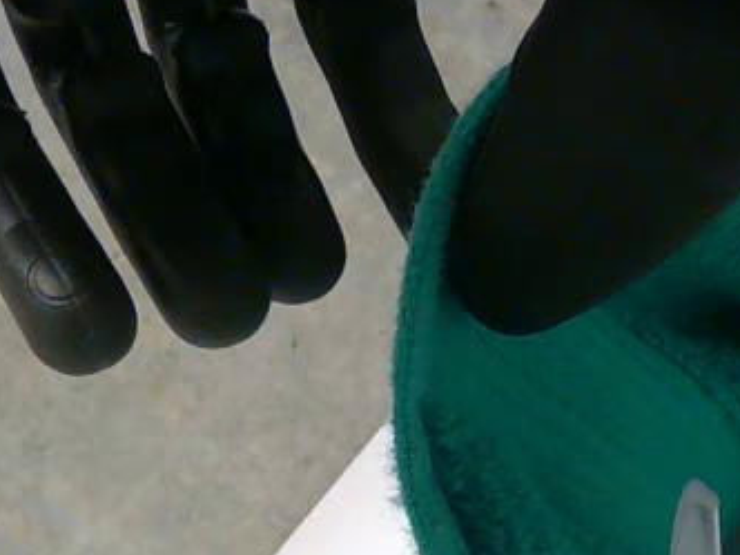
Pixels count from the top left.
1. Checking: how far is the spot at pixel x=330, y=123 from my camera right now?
70.1 cm
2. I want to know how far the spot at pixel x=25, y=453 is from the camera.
65.9 cm
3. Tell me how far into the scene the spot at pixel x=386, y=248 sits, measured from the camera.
71.4 cm
